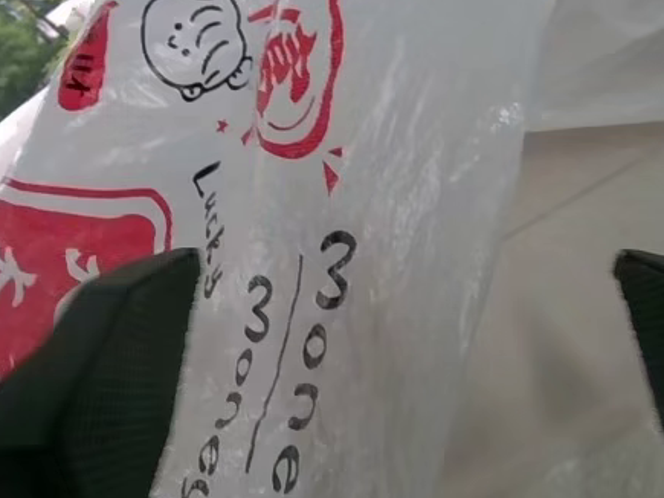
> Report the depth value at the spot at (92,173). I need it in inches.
7.1
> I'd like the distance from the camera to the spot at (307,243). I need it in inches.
5.0
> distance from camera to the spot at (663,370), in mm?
85
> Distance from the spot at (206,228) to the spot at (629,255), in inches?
4.1
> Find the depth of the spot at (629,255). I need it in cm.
10.4
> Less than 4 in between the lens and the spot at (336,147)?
No.
